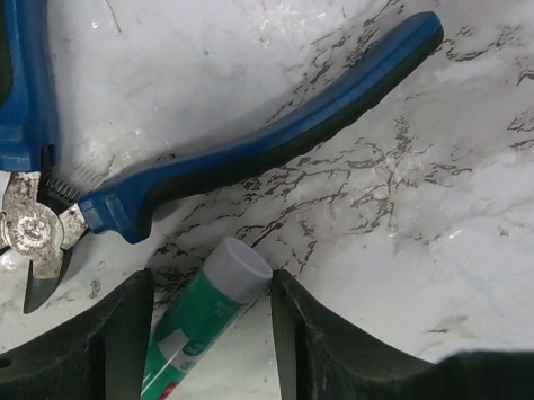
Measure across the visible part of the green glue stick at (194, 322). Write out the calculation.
Real size ≈ 1.8 cm
Edge pixels: (173, 304), (215, 339)
Size in pixels = √((215 − 173)² + (339 − 304)²) = 55 px
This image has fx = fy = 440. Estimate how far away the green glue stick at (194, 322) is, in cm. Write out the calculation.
Depth = focal length × real size / size in pixels = 440 × 1.8 / 55 = 14.4 cm
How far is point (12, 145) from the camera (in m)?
0.118
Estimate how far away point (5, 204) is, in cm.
12.8
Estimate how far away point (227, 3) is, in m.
0.127
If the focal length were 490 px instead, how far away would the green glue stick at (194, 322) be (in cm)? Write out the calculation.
Depth = focal length × real size / size in pixels = 490 × 1.8 / 55 = 16.0 cm
